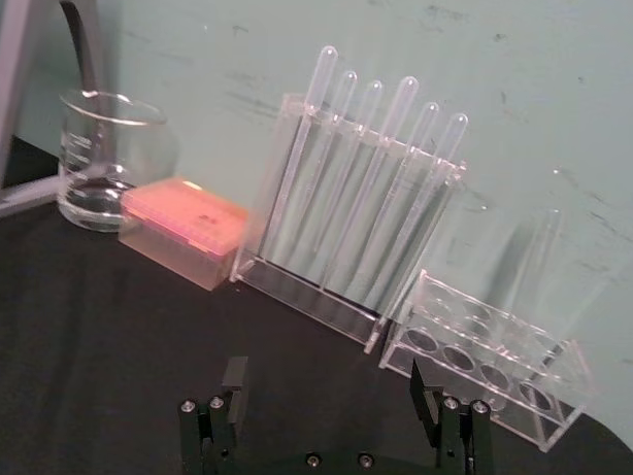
What's the camera depth reading for the point at (489, 36)? [cm] Roughly is fine. Spell it out.
thirty-two centimetres

Give me the range from the camera to the point at (306, 387). [cm] Roughly is fine. Spell it out.
thirty-one centimetres

Depth to the point at (171, 176), please. [cm] Roughly is fine. Spell it out.
forty-seven centimetres

what is distance of the point at (354, 208) to the camera
[cm] Roughly is fine. Spell it out.
forty centimetres

Camera-to-point at (547, 361) range? [cm] Roughly is fine. Spell it out.
forty centimetres

